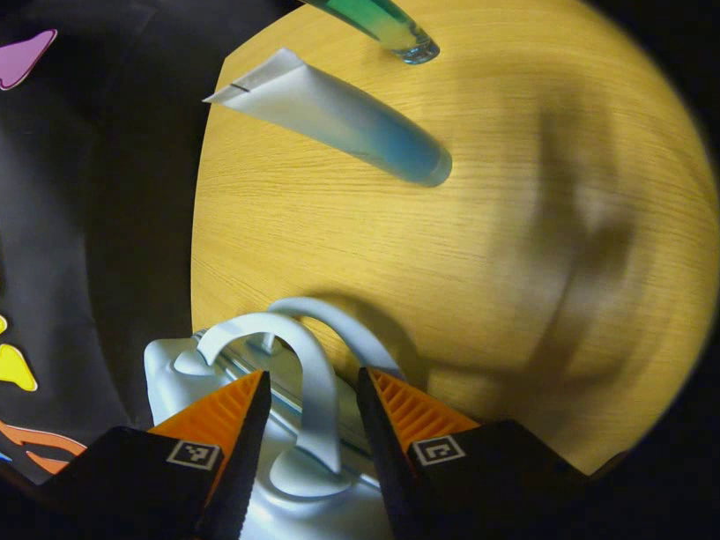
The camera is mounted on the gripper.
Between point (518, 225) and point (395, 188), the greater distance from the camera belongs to point (395, 188).
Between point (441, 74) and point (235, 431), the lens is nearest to point (235, 431).
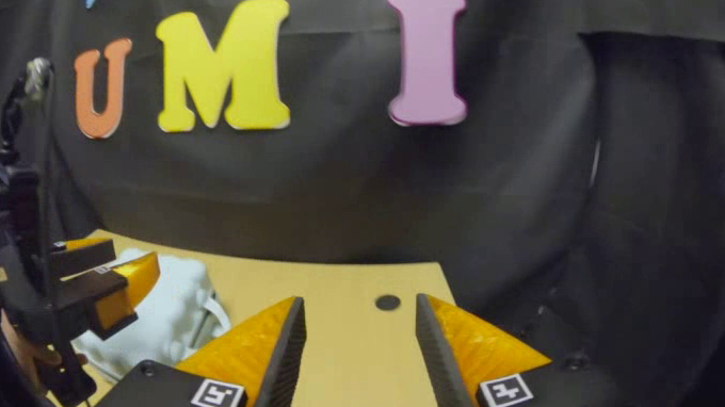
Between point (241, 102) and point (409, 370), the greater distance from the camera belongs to point (241, 102).
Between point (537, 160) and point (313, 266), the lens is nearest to point (537, 160).
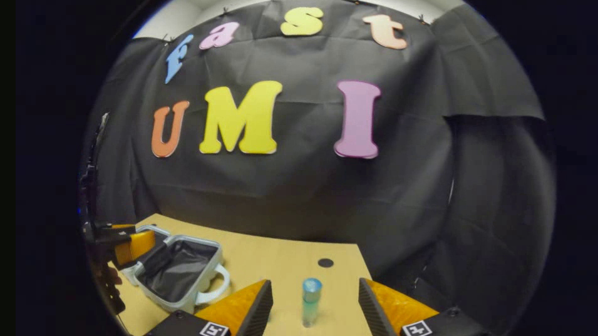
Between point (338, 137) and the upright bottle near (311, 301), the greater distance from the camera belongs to point (338, 137).
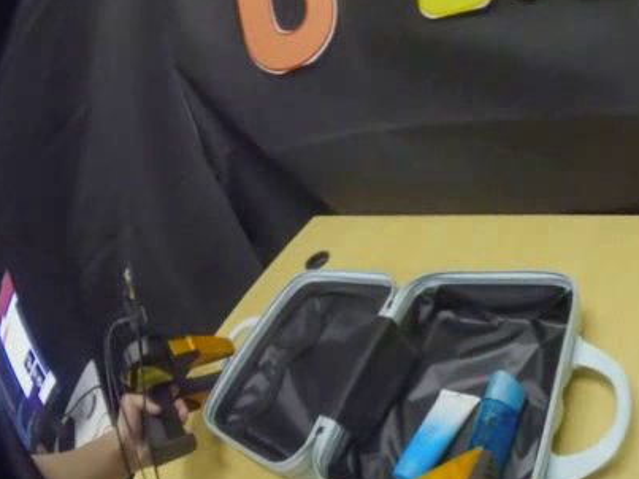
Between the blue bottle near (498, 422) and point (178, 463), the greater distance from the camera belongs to point (178, 463).
